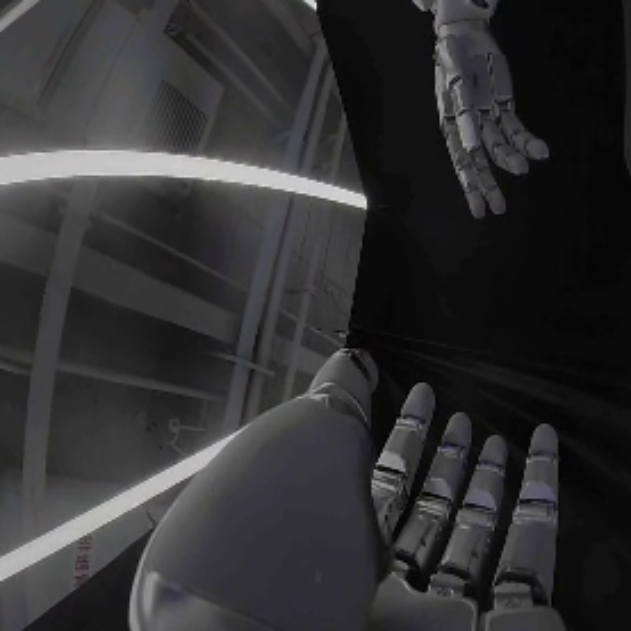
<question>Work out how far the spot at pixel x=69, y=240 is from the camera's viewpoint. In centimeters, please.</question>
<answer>~143.2 cm</answer>
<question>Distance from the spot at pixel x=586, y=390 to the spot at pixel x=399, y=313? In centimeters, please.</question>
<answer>~79.1 cm</answer>
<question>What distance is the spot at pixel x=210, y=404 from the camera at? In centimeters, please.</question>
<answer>~245.0 cm</answer>
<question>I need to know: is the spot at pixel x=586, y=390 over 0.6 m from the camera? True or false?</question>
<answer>True</answer>
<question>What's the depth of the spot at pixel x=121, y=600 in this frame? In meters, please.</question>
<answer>~0.496 m</answer>
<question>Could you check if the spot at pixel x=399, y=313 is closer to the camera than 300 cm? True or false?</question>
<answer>True</answer>
